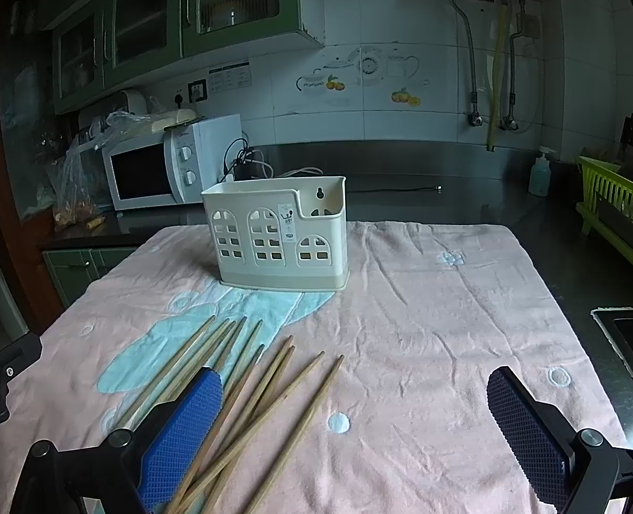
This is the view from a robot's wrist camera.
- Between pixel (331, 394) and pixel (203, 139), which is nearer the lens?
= pixel (331, 394)
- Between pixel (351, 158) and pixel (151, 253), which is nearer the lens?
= pixel (151, 253)
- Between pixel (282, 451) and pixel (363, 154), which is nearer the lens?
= pixel (282, 451)
